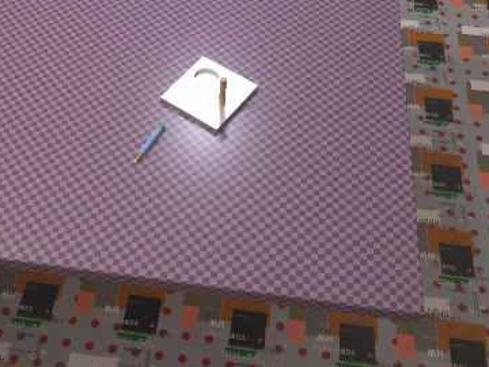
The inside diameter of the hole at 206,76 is 4 centimeters.
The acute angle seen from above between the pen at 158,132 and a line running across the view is 63°.
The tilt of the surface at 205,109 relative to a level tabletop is 0°.
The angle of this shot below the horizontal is 55°.
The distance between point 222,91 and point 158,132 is 12 centimeters.
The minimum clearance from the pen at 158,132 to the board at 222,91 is 4 centimeters.
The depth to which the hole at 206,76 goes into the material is 1 centimeter.
